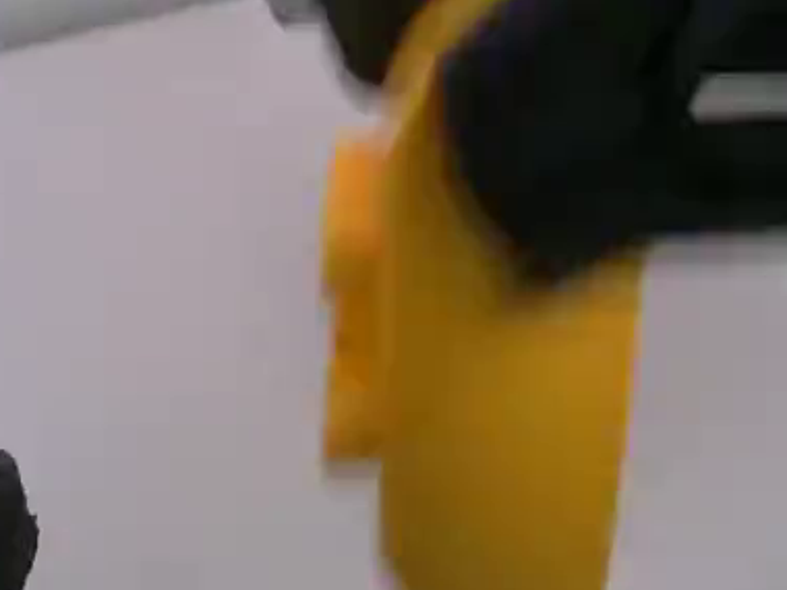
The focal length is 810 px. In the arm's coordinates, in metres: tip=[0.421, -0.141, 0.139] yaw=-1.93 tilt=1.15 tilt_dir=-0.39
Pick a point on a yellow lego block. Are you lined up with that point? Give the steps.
Yellow lego block: at (506, 491)
Going straight down, the gripper lands at: (423, 493)
Error right in the picture ≈ 0.004 m
Error up in the picture ≈ -0.011 m
Picture right, in the arm's axes = (cos(yaw), sin(yaw)) = (cos(-1.93), sin(-1.93)) = (-0.352, -0.936)
Picture up, in the arm's axes = (-sin(yaw), cos(yaw)) = (0.936, -0.352)
Move = error right × picture right + error up × picture up = 0.004 × (-0.352, -0.936) + (-0.011) × (0.936, -0.352) = (-0.012, 0.000) m
New position = tip + move = (0.421, -0.141) + (-0.012, 0.000) = (0.409, -0.141) m
Distance to move = √((-0.012)² + 0.000²) = 0.012 m
Lined up (within 0.02 m)? 0.012 < 0.02, so yes
